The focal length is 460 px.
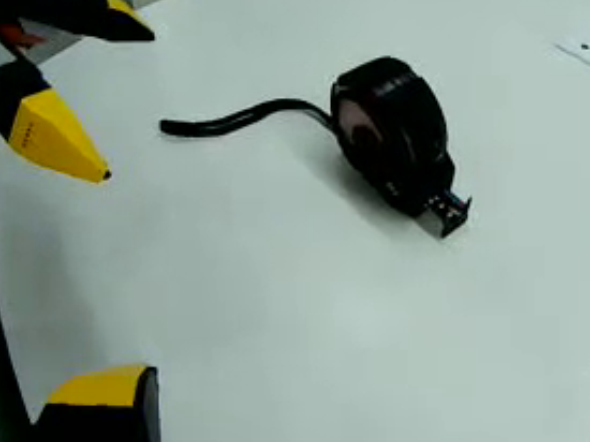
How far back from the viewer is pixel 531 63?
1.249 feet

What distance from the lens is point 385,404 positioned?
22.9cm

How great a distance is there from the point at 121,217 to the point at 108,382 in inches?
10.18

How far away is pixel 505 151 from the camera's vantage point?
0.320 m

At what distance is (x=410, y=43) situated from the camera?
1.389ft

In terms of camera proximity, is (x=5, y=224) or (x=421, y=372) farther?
(x=5, y=224)

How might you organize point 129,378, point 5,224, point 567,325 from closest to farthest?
point 129,378 → point 567,325 → point 5,224

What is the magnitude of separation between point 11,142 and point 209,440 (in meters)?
0.180

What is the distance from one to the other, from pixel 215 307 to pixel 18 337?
0.162m

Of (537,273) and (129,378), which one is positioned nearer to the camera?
(129,378)

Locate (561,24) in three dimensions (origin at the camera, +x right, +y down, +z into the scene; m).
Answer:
(0.301, -0.222, 0.419)

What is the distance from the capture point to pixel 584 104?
0.336 metres

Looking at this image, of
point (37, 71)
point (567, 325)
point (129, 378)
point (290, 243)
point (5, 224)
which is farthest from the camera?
point (5, 224)

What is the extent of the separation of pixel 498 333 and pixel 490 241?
6.6 centimetres

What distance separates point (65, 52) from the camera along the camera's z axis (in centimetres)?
53.6

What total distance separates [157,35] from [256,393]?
443mm

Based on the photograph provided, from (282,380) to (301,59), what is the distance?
0.310 m

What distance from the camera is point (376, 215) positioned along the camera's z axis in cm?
30.4

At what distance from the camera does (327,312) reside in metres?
0.269

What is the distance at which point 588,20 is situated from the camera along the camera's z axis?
0.420 m

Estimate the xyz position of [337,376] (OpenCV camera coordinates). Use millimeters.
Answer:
(21, 88, 244)

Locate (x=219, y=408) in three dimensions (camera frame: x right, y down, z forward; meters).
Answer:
(-0.046, 0.107, 0.242)
